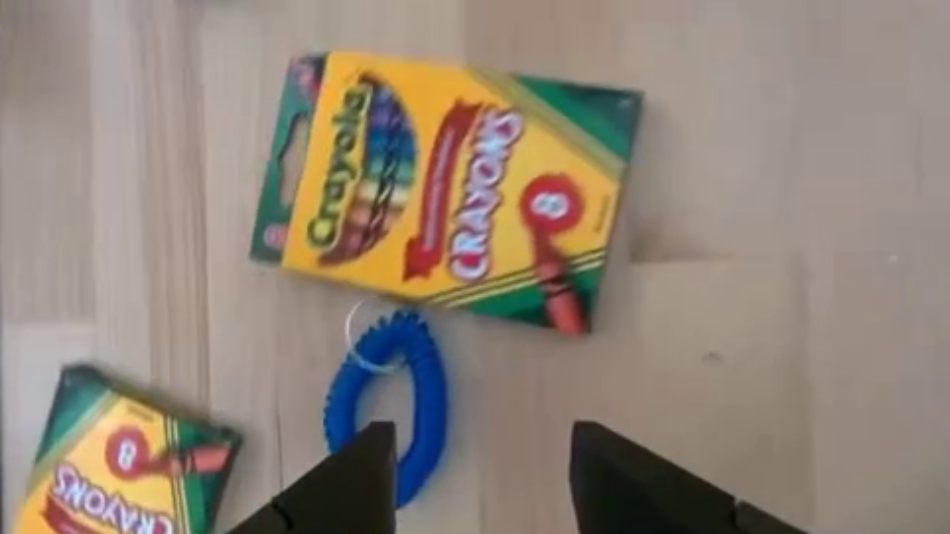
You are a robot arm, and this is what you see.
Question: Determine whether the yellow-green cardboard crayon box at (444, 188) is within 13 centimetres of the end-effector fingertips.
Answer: Yes.

